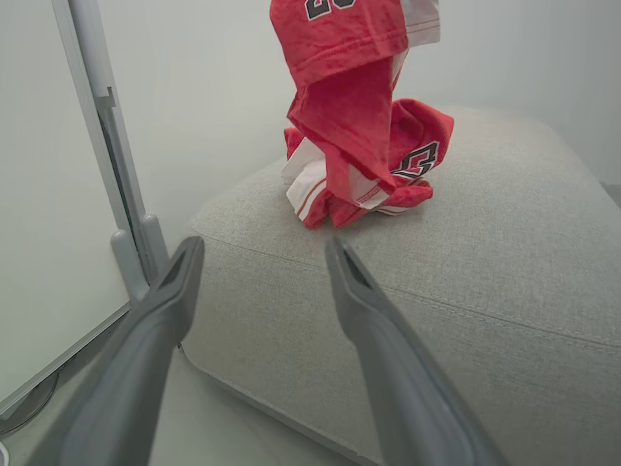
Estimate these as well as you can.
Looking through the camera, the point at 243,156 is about 937 mm away.
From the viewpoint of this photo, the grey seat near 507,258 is 304 mm away.
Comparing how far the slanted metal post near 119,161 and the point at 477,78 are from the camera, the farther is the point at 477,78.
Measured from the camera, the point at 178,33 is 621 mm away.
